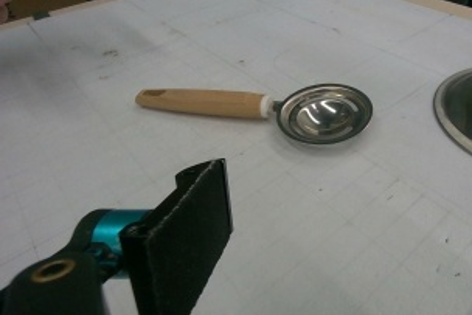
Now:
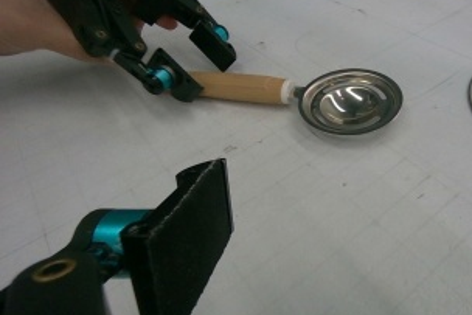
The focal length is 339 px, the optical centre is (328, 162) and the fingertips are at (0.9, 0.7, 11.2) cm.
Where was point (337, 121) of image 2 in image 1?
[313, 132]
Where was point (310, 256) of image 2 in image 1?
[289, 255]
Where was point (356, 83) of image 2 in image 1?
[330, 96]
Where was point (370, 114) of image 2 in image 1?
[343, 124]
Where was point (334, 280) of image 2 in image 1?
[312, 275]
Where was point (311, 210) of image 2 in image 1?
[290, 214]
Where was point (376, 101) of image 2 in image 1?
[348, 113]
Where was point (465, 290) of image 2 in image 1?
[429, 279]
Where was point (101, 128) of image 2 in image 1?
[88, 144]
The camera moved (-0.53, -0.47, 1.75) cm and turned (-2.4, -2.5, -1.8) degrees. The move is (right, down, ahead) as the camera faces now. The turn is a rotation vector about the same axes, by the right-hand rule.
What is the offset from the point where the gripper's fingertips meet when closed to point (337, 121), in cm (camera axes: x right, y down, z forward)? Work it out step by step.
Match in image 1: (313, 132)
Lens distortion: small
Without the rotation = (313, 132) rotated by (2.4, 2.5, 1.8) degrees = (329, 117)
Shift in x = 329 − 337 = -8 px, too small to triangulate
Depth by eye ≈ 23.2 cm
Right of the camera = (x − centre x) × depth ÷ focal length = (337 − 328) × 23.2 ÷ 339 = 0.6 cm
Down from the camera = (y − centre y) × depth ÷ focal length = (121 − 162) × 23.2 ÷ 339 = -2.8 cm
From the fingertips = (right, down, depth) − fingertips = (0.6, -2.8, 23.2) − (0.9, 0.7, 11.2) = (-0.3, -3.5, 12.0) cm
Would closing now pinch that exact spot? no
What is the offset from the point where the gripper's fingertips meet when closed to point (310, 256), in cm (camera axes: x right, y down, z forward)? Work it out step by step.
Match in image 1: (289, 255)
Lens distortion: small
Without the rotation = (289, 255) rotated by (2.4, 2.5, 1.8) degrees = (302, 239)
Shift in y = 239 − 256 = -17 px
Pixels from centre = 239 − 162 = 77 px
Depth = (focal length × move down − pixels from centre × move ahead) ÷ shift = (339 × (-0.47) − 77 × 1.75) ÷ (-17) = (-159.33 − 134.75) ÷ (-17) = -294.08 ÷ (-17) = 17.3 cm
Right of the camera = (x − centre x) × depth ÷ focal length = (310 − 328) × 17.3 ÷ 339 = -0.9 cm
Down from the camera = (y − centre y) × depth ÷ focal length = (256 − 162) × 17.3 ÷ 339 = 4.8 cm
From the fingertips = (right, down, depth) − fingertips = (-0.9, 4.8, 17.3) − (0.9, 0.7, 11.2) = (-1.8, 4.1, 6.1) cm
Would closing now pinch that exact spot? no
